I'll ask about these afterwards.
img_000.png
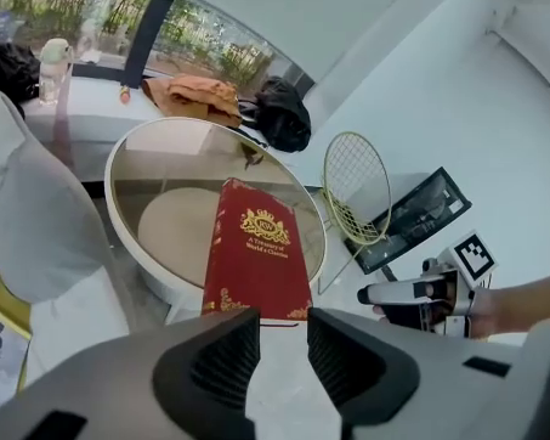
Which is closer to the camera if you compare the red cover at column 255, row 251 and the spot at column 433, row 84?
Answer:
the red cover at column 255, row 251
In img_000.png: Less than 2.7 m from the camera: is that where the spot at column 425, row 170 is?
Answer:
yep
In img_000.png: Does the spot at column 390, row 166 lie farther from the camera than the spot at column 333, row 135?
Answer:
yep
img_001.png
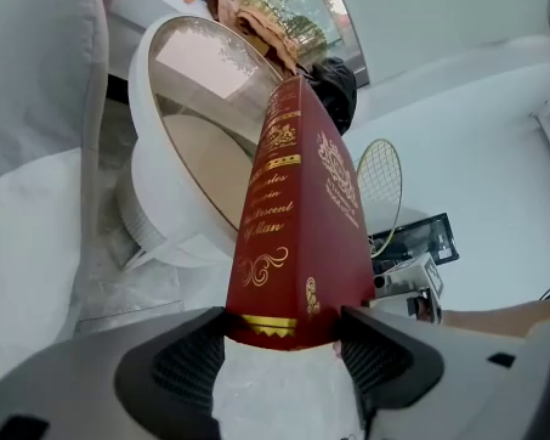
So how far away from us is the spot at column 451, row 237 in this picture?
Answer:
1.077 m
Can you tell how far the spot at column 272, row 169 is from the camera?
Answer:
0.116 m
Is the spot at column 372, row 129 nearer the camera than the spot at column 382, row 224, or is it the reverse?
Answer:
the spot at column 372, row 129
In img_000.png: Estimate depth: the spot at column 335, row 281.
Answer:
1.217 m
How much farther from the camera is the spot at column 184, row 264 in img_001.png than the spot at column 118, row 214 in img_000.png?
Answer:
0.226 m
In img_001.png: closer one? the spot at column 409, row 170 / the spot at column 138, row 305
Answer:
the spot at column 138, row 305
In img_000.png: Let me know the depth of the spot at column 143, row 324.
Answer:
0.470 m
